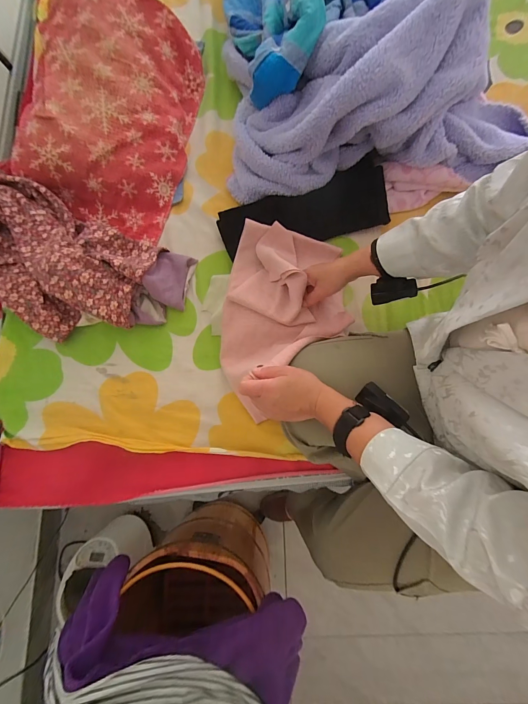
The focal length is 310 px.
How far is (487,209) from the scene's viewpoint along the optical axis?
1.023 feet

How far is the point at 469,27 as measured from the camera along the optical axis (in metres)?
0.481

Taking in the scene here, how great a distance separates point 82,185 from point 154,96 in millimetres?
255

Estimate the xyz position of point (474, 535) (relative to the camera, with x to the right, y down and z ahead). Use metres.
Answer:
(0.166, 0.143, 0.242)

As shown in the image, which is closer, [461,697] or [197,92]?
[197,92]

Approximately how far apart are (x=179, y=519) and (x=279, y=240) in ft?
3.230

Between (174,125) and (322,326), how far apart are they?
56.4 centimetres

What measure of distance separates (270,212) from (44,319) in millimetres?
498

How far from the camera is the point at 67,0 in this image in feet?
2.148

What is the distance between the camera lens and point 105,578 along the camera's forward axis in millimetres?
623

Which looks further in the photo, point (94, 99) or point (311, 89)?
point (94, 99)

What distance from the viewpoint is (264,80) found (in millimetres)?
537

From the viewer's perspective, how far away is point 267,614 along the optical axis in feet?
1.886

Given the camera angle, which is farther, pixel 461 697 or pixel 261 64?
pixel 461 697

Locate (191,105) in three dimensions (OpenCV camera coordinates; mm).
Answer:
(-169, -583, 708)

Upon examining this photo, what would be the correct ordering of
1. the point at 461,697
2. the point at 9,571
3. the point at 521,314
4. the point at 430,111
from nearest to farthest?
1. the point at 521,314
2. the point at 430,111
3. the point at 9,571
4. the point at 461,697

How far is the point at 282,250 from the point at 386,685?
1307mm

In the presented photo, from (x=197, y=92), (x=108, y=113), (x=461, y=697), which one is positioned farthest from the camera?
(x=461, y=697)

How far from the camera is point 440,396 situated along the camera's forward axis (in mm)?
328

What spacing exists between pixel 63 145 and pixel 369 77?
0.589 metres

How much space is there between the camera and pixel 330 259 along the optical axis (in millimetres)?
620

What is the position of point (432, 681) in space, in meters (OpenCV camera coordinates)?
(0.519, 1.008, 0.965)

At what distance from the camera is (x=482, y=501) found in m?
0.249
